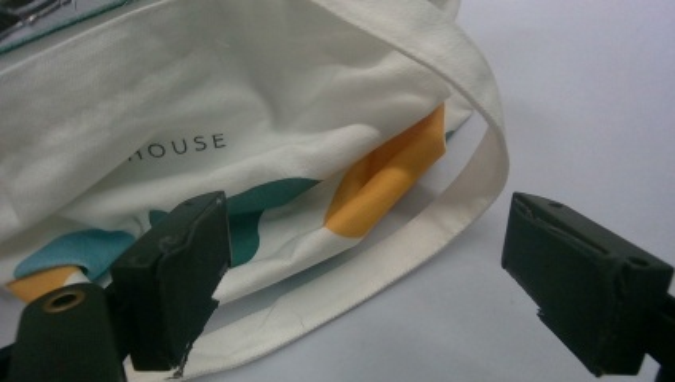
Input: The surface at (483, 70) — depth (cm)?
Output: 13.7 centimeters
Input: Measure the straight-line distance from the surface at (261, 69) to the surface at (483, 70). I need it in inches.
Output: 4.3 inches
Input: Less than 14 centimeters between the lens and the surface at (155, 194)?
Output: No
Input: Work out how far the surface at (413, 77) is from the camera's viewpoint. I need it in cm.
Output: 16.7 centimeters
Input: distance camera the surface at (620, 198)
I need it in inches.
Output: 7.4 inches
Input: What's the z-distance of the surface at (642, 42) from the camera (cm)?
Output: 25.4 centimeters
